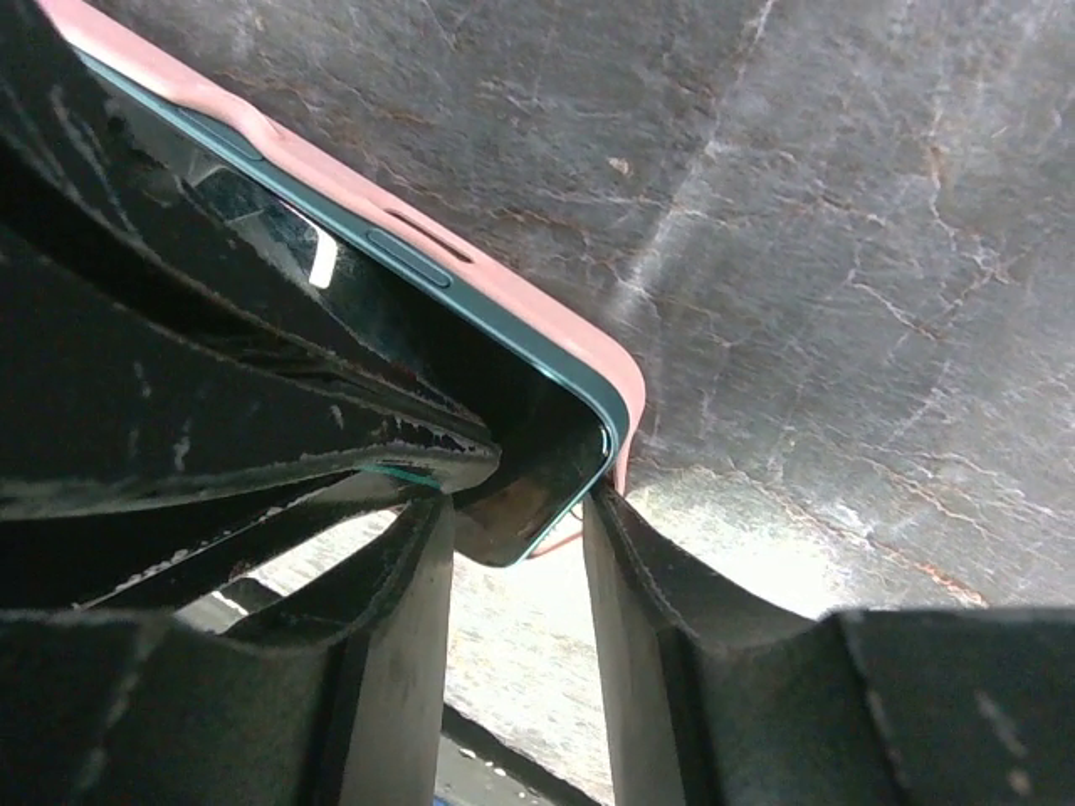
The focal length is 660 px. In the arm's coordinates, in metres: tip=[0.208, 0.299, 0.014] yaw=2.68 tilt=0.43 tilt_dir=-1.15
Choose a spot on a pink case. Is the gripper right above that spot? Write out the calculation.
Pink case: at (84, 26)
Going straight down, the gripper lands at: (525, 496)
Gap right in the image ≈ -0.083 m
Gap up in the image ≈ 0.091 m
Image right, in the arm's axes = (cos(yaw), sin(yaw)) = (cos(2.68), sin(2.68)) = (-0.895, 0.445)
Image up, in the arm's axes = (-sin(yaw), cos(yaw)) = (-0.445, -0.895)
Move = gap right × image right + gap up × image up = -0.083 × (-0.895, 0.445) + 0.091 × (-0.445, -0.895) = (0.034, -0.118) m
Target = tip + move = (0.208, 0.299) + (0.034, -0.118) = (0.242, 0.181) m
Length of the move = √(0.034² + (-0.118)²) = 0.123 m
Lined up (within 0.02 m)? 0.123 ≥ 0.02, so no
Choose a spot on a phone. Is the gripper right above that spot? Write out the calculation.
Phone: at (558, 393)
Going straight down, the gripper lands at: (525, 496)
Gap right in the image ≈ 0.010 m
Gap up in the image ≈ 0.035 m
Image right, in the arm's axes = (cos(yaw), sin(yaw)) = (cos(2.68), sin(2.68)) = (-0.895, 0.445)
Image up, in the arm's axes = (-sin(yaw), cos(yaw)) = (-0.445, -0.895)
Move = gap right × image right + gap up × image up = 0.010 × (-0.895, 0.445) + 0.035 × (-0.445, -0.895) = (-0.025, -0.027) m
Target = tip + move = (0.208, 0.299) + (-0.025, -0.027) = (0.183, 0.272) m
Length of the move = √((-0.025)² + (-0.027)²) = 0.037 m
Lined up (within 0.02 m)? 0.037 ≥ 0.02, so no
